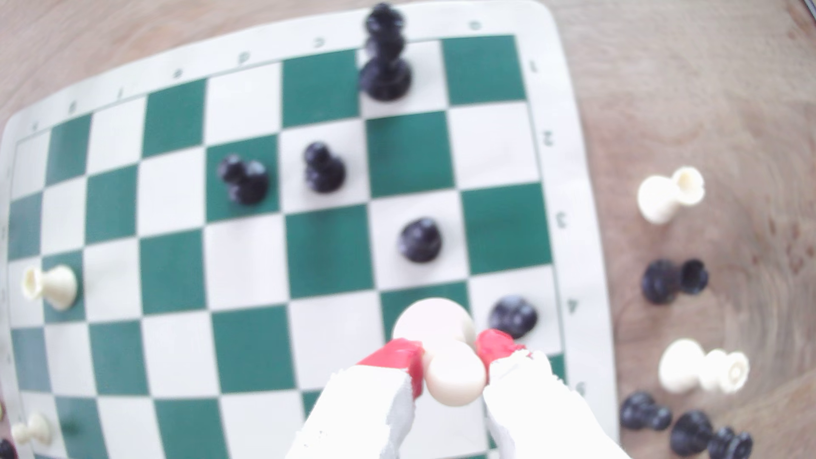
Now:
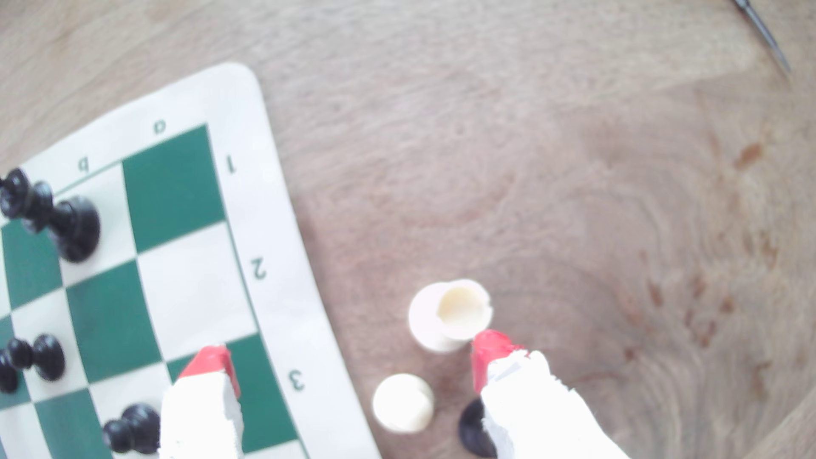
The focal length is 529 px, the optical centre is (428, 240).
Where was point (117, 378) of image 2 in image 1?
[412, 196]
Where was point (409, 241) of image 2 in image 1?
[643, 147]
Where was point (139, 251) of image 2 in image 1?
[451, 105]
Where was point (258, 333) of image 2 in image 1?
[540, 181]
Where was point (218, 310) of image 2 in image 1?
[515, 159]
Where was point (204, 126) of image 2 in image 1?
[513, 36]
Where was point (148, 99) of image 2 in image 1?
[464, 4]
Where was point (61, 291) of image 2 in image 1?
[361, 120]
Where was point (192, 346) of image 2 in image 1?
[490, 180]
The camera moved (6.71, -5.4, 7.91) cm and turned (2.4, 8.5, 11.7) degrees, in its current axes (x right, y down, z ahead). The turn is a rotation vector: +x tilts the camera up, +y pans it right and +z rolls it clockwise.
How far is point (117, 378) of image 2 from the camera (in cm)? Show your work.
Match in image 1: (412, 196)
Lens distortion: too large to triangulate
Depth by eye ≈ 14.9 cm
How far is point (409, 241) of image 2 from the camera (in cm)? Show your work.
Match in image 1: (643, 147)
Lens distortion: too large to triangulate
Depth by eye ≈ 17.6 cm
